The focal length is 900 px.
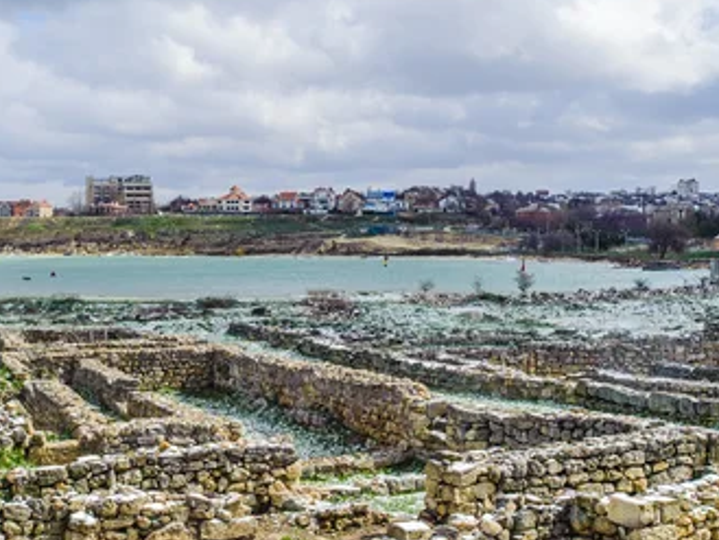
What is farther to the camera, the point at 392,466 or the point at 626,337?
the point at 626,337

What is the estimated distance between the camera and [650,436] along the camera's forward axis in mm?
12040

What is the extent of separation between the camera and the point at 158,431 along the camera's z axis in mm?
13200

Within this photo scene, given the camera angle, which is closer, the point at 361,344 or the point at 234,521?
the point at 234,521

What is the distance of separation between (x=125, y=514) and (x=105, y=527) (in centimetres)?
23

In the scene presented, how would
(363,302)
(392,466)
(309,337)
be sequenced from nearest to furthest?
(392,466) < (309,337) < (363,302)

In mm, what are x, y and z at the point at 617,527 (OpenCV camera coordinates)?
(2353, 2357, 8490)

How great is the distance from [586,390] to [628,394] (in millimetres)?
963

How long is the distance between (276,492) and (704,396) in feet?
31.8

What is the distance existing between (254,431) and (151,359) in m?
7.03

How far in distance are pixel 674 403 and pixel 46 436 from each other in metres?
11.1

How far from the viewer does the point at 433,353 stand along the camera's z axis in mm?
25859

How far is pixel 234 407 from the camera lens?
21.8 meters

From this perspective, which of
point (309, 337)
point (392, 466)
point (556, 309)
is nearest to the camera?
point (392, 466)

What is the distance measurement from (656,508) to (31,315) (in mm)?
44643

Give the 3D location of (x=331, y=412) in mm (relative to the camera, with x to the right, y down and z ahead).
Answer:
(-601, 2940, 18804)

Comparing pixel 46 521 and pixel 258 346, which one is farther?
pixel 258 346

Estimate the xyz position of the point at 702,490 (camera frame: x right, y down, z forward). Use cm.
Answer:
(339, 218, 920)

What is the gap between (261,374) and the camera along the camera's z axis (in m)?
21.9

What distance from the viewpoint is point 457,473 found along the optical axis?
1010cm

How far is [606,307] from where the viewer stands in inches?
1994

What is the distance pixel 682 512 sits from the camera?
28.3ft

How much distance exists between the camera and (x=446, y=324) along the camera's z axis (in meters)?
42.4
